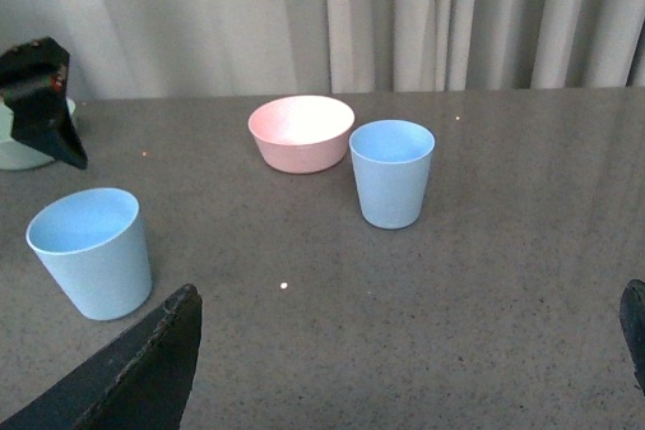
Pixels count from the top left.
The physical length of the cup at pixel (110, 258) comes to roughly 10.0 cm.
